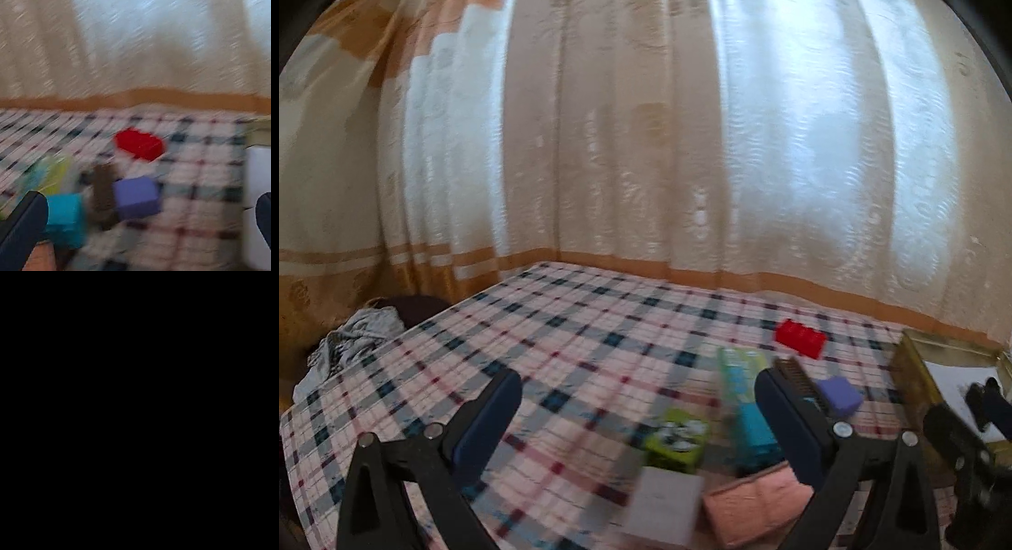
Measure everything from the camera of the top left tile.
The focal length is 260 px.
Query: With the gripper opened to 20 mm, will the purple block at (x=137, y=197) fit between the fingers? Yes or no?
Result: no
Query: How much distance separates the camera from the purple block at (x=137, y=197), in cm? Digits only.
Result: 23.0
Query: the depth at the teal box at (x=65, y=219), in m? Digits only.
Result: 0.192
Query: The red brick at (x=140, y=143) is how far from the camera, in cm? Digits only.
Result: 32.5
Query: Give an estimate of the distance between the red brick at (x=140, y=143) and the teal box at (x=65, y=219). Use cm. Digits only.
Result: 15.2
